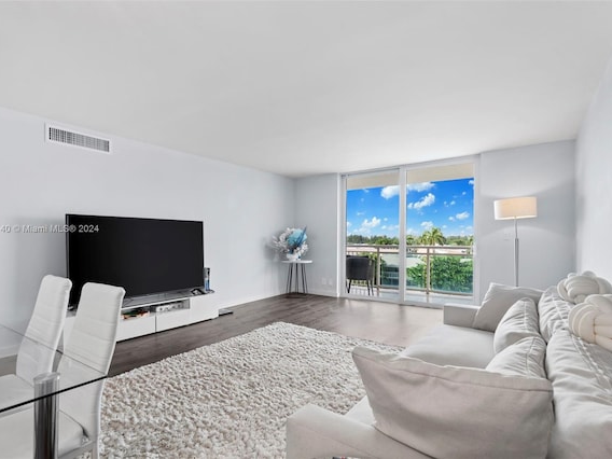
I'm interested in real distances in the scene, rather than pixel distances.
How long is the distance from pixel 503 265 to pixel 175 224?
480 centimetres

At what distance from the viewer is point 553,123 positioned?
370cm

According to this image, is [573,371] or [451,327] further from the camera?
[451,327]

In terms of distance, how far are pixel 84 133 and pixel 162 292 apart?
217cm

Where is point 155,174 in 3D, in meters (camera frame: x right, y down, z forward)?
(-2.12, -0.78, 4.55)

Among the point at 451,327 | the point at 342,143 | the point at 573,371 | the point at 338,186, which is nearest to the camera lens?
the point at 573,371

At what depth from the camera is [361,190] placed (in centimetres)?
654

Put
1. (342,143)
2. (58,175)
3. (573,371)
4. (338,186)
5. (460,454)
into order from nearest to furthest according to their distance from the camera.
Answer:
(460,454) < (573,371) < (58,175) < (342,143) < (338,186)

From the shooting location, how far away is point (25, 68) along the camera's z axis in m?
2.47

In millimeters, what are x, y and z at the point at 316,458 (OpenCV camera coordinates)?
(31, 714, 1010)

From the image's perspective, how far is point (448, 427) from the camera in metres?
0.82

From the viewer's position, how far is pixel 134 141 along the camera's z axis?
431 cm

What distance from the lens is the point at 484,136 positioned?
13.6 feet

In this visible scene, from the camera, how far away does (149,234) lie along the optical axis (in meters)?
4.24

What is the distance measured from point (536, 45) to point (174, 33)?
240 centimetres

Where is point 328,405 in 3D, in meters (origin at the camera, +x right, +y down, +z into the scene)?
(0.15, 1.23, 2.27)

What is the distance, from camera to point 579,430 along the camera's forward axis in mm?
723

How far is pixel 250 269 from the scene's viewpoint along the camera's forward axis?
6035 mm

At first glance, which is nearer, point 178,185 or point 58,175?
point 58,175

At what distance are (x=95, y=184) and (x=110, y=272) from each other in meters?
1.08

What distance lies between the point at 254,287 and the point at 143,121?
3525 millimetres

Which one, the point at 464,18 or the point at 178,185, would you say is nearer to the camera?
the point at 464,18

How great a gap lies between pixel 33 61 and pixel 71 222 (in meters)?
1.72
